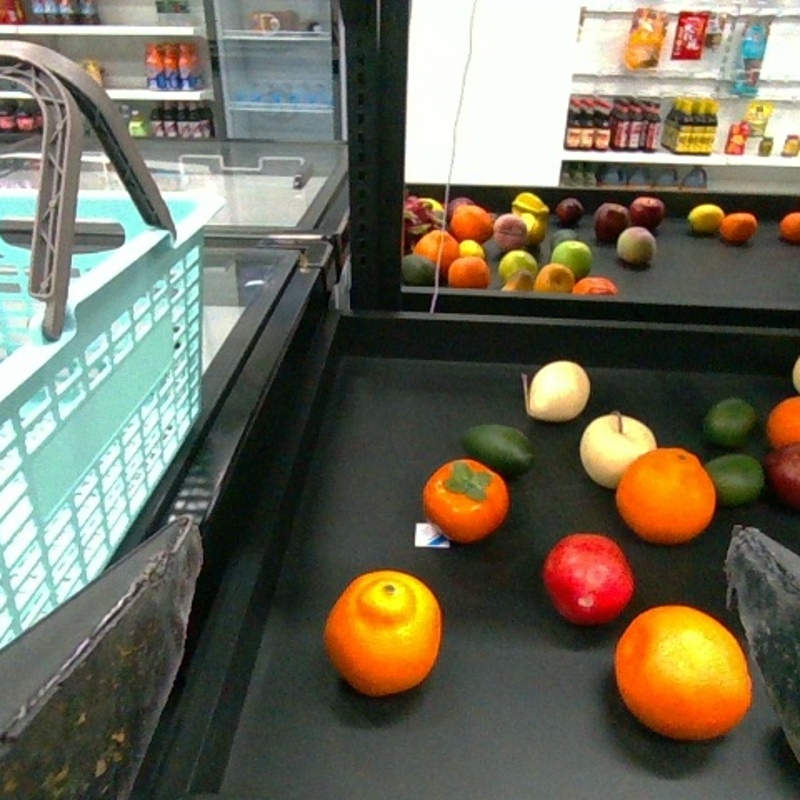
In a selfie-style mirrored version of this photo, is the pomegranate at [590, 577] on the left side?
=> Yes
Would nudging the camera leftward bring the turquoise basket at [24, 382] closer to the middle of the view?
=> Yes
